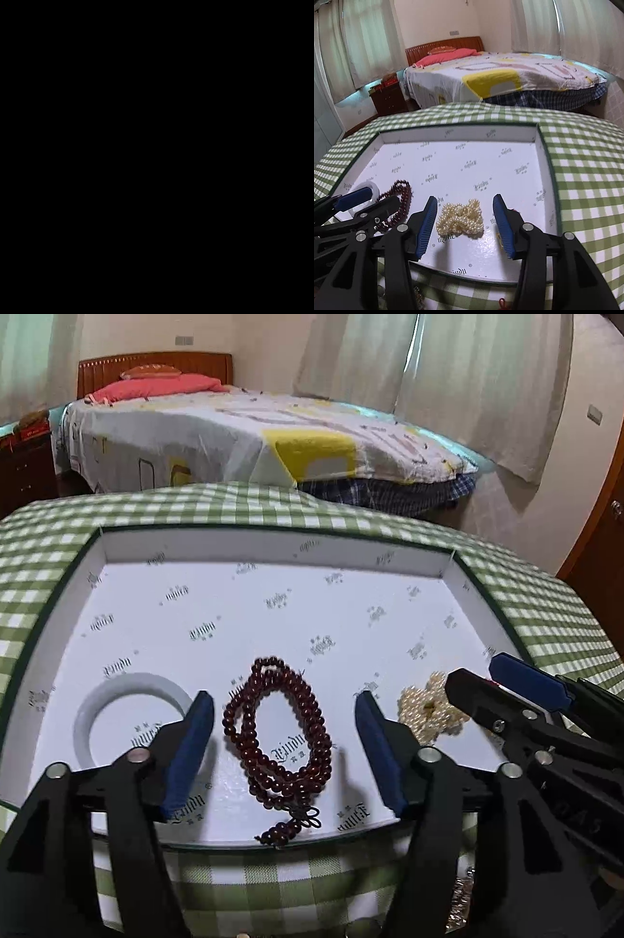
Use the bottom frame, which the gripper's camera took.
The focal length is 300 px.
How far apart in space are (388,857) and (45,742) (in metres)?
0.184

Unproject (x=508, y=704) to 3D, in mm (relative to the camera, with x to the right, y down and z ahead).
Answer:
(84, 33, 103)

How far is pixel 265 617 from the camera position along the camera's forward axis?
0.197m

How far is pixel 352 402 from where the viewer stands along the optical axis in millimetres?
1407

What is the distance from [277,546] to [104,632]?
0.484 feet

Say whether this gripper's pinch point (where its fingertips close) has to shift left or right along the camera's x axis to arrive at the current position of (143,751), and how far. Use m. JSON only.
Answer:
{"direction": "left", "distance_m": 0.036}

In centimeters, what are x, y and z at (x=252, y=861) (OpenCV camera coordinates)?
(-2.3, 10.3, 9.7)

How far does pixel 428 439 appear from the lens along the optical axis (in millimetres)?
1182

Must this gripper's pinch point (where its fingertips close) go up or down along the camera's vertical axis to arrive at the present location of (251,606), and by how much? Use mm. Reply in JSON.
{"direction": "up", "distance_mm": 48}

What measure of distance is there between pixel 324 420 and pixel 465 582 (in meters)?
0.612

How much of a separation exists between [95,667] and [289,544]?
0.171 m

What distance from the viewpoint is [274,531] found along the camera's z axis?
22.4 cm

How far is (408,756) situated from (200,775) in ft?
0.309

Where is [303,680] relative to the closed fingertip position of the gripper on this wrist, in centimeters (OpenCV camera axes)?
(0.7, -0.4, 3.0)

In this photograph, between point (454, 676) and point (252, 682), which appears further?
point (252, 682)

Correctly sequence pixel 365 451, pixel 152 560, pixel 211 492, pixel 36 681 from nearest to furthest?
pixel 36 681
pixel 152 560
pixel 211 492
pixel 365 451

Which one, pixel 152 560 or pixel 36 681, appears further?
pixel 152 560

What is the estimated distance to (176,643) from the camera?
16.6 centimetres

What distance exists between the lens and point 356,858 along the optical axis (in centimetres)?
10.6

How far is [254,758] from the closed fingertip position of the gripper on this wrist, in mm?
30

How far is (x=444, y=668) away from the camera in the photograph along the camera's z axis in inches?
7.88

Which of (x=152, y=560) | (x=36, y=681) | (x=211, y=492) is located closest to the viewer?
(x=36, y=681)

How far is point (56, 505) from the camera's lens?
0.987 ft

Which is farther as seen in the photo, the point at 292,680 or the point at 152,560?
the point at 152,560

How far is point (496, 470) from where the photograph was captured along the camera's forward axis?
3.919ft

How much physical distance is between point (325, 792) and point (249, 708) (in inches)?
2.21

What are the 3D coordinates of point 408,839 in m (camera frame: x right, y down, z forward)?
(0.051, 0.107, 0.115)
